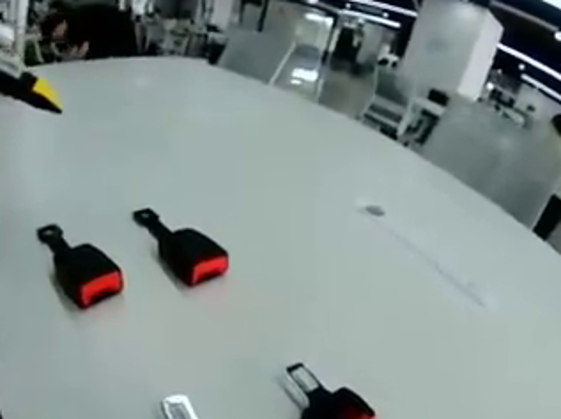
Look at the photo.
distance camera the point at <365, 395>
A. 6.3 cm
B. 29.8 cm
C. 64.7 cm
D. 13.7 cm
B
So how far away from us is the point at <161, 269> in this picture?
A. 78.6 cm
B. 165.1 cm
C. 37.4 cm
C
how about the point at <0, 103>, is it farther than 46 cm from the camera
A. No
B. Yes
B
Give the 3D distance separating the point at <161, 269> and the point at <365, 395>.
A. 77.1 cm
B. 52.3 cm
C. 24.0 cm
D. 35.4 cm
C
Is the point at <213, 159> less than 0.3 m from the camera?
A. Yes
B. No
B
